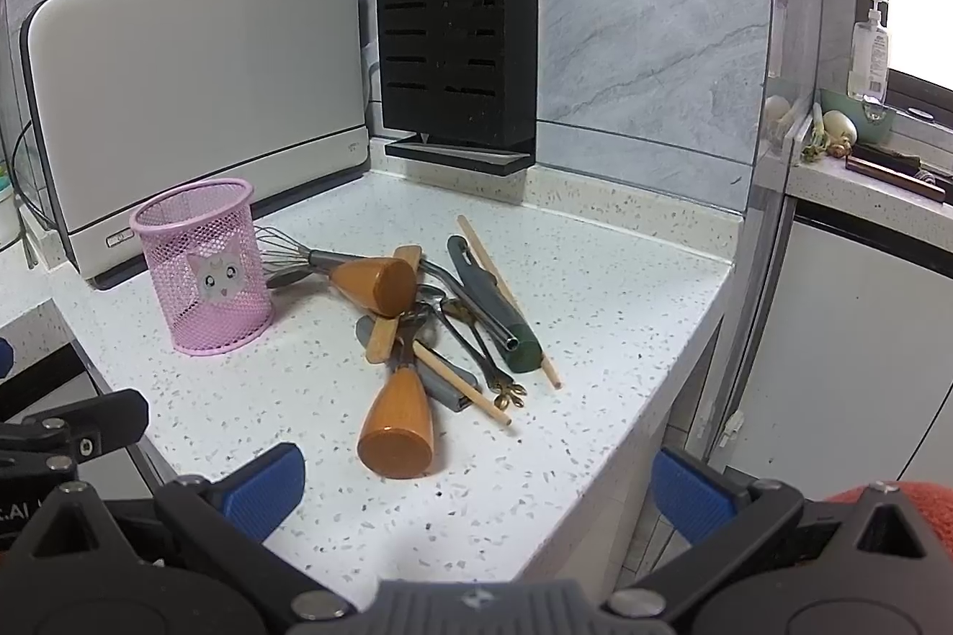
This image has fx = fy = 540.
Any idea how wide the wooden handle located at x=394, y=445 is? 3.1 cm
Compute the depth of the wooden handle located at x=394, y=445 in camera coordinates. 23.3 cm
